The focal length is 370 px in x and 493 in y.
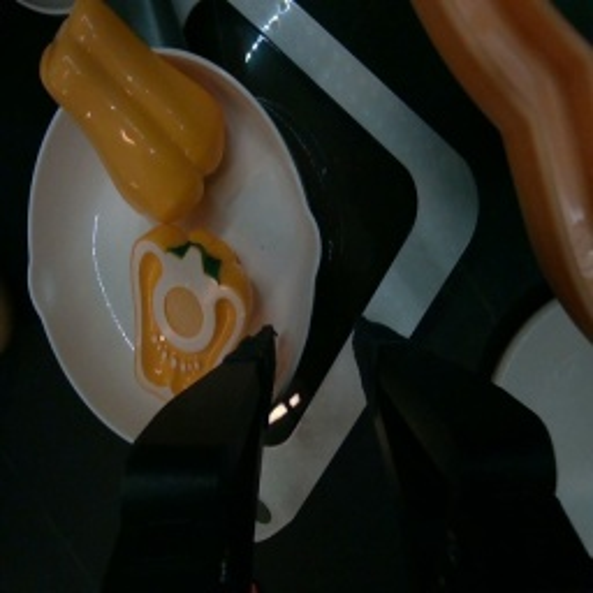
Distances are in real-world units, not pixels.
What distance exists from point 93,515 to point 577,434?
29.1 cm

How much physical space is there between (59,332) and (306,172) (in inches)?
4.59

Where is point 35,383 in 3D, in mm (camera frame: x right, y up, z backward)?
(-177, -45, -242)

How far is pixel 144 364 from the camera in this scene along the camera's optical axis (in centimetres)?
15.6

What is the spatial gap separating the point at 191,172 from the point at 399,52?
0.107 m

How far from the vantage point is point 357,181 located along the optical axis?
0.496 ft

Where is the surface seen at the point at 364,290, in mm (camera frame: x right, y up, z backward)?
(29, 1, -157)

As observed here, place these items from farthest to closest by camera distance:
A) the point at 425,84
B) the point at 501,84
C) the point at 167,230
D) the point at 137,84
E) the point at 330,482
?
the point at 330,482, the point at 425,84, the point at 167,230, the point at 137,84, the point at 501,84

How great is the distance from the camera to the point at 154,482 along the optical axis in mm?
70

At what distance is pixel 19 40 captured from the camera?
0.206m

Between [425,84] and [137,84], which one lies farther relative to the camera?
[425,84]

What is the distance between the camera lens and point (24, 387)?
245 mm

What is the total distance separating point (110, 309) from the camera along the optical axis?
0.523ft

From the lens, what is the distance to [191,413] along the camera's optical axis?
0.278ft

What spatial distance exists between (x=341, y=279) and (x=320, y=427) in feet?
0.173

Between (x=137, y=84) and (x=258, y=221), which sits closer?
(x=137, y=84)

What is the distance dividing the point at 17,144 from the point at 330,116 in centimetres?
19.3

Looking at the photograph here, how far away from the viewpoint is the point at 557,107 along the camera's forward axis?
5.1 centimetres

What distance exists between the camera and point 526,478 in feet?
0.232

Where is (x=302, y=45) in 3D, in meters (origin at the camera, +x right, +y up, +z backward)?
(0.002, 0.075, -0.144)

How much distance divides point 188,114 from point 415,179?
87 mm

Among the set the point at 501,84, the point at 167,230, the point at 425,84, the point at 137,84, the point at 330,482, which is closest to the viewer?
the point at 501,84

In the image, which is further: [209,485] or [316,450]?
[316,450]
